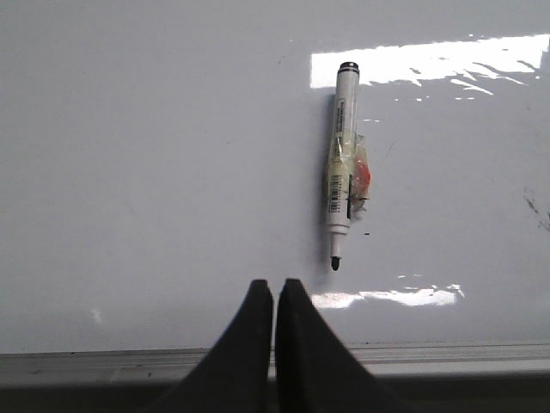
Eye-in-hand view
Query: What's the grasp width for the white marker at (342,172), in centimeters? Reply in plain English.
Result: Measured across, the white marker at (342,172) comes to 1.5 centimeters.
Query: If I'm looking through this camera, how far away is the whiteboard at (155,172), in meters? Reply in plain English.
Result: The estimated depth of the whiteboard at (155,172) from the camera is 0.287 meters.
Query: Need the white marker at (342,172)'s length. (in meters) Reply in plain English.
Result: Lengthwise, the white marker at (342,172) comes in at around 0.135 meters.
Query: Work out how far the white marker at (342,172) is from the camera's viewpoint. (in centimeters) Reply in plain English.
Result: The camera sees the white marker at (342,172) at a depth of 26.2 centimeters.
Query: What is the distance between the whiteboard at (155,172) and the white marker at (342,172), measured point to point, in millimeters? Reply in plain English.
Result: The segment joining the whiteboard at (155,172) and the white marker at (342,172) has a length of 125 millimeters.
